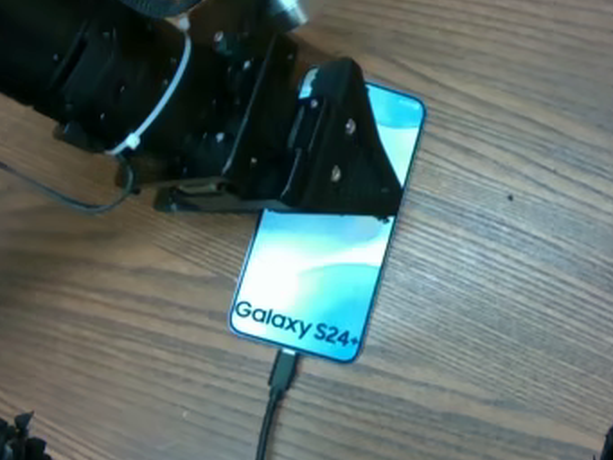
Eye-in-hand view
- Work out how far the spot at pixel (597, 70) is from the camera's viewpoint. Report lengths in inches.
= 13.1
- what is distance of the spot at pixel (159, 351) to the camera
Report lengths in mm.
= 348
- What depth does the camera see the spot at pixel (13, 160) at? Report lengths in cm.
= 38.6
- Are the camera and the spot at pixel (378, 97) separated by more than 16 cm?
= Yep.
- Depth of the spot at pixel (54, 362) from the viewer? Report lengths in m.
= 0.358
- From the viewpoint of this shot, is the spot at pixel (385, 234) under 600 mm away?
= Yep.
